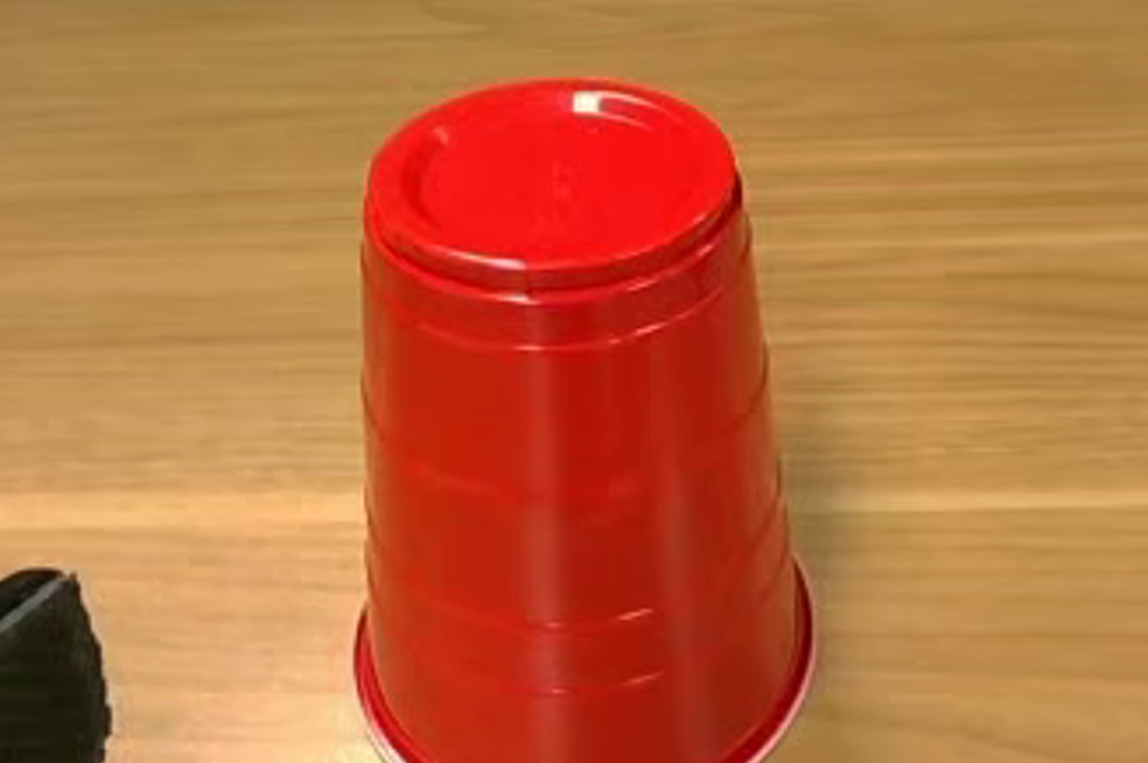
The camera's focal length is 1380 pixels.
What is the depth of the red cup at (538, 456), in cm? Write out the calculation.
Actual span ≈ 6.9 cm
Edge pixels: (369, 456), (775, 456)
Span in the image = 775 - 369 = 406 px
Distance = focal length × actual span / span in the image = 1380 × 6.9 / 406 = 23.5 cm
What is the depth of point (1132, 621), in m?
0.289
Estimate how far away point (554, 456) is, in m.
0.213
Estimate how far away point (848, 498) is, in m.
0.319
